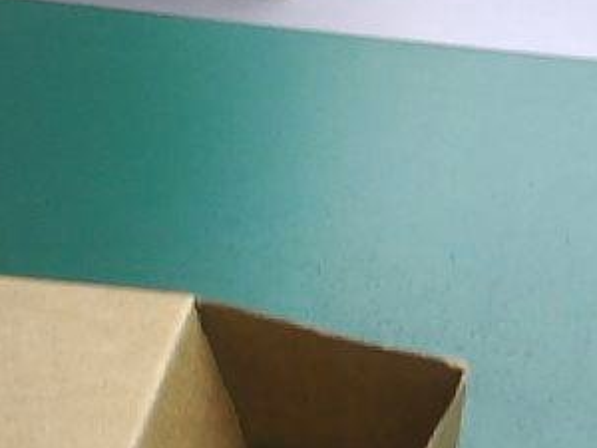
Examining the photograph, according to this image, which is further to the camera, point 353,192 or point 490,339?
point 353,192

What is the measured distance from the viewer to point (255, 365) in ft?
1.265

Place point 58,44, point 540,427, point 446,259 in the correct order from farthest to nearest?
point 58,44, point 446,259, point 540,427

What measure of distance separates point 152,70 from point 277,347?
42.8 cm

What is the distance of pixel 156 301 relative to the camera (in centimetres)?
36.5

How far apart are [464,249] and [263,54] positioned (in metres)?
0.245

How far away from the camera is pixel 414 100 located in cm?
72.6

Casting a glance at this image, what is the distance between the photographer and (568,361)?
1.847 feet

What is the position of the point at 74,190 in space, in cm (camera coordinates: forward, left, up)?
(66.9, 14.9, 2.2)

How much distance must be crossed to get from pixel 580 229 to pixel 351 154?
165 millimetres

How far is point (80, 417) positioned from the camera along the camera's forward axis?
0.327 meters

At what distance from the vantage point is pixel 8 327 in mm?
357

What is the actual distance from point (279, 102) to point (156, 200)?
0.129m

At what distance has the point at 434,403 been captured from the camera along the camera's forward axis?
36.5cm

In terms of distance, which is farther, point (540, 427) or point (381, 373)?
point (540, 427)

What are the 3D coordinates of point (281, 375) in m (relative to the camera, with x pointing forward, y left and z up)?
(0.385, 0.007, -0.060)

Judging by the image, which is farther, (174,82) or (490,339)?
(174,82)

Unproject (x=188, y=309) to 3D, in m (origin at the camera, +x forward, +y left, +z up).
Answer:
(0.364, 0.041, -0.032)

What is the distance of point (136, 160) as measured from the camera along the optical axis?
0.688m

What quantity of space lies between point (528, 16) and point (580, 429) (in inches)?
70.50

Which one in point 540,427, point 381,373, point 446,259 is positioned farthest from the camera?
point 446,259

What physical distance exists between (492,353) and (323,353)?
227mm

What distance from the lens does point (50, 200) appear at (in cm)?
66.2
